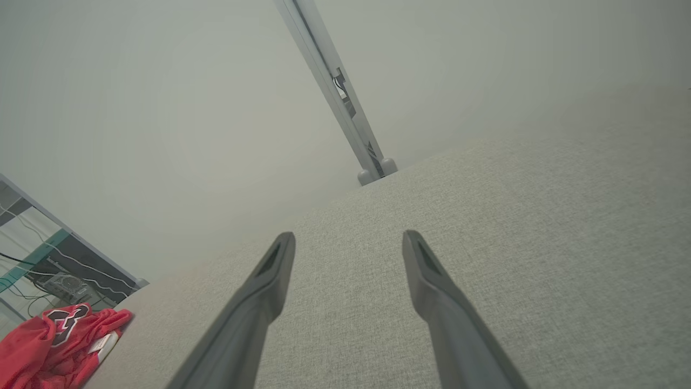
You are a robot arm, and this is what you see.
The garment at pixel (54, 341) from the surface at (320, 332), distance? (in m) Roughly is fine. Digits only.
0.42
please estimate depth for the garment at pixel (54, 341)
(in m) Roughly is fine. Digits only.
0.36
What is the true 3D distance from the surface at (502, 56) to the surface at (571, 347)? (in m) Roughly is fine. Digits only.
0.67
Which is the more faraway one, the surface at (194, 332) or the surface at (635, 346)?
surface at (194, 332)
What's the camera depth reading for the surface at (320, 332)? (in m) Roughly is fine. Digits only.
0.24
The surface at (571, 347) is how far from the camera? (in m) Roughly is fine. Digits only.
0.15
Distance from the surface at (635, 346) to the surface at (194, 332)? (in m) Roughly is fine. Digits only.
0.40
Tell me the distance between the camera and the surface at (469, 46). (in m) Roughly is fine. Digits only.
0.60
